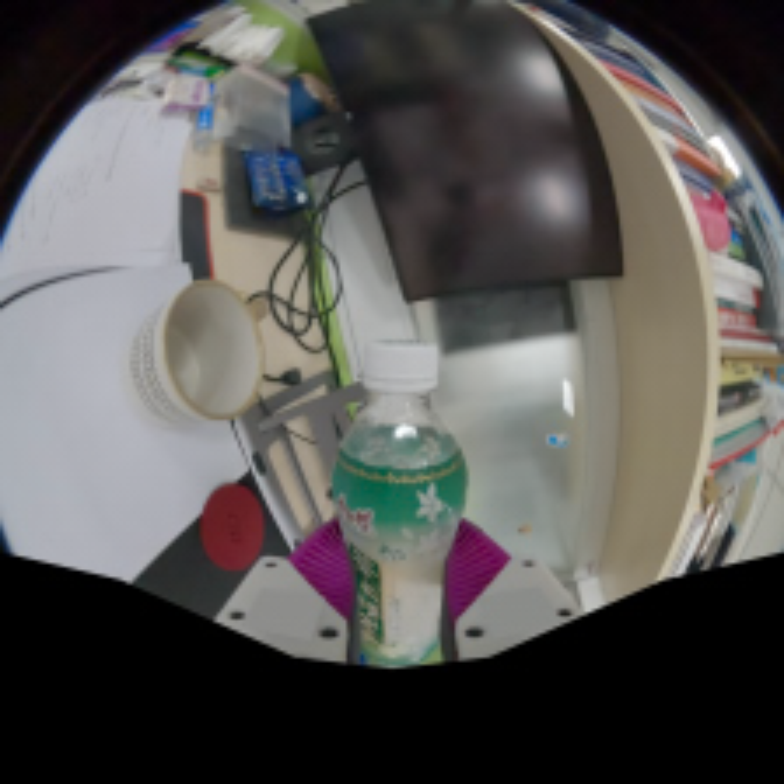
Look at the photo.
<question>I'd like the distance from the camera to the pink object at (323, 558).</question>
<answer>10.3 centimetres</answer>
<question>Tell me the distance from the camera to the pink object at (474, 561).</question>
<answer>10.1 centimetres</answer>
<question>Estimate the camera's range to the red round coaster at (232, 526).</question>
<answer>23.6 centimetres</answer>
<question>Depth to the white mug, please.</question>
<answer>21.1 centimetres</answer>
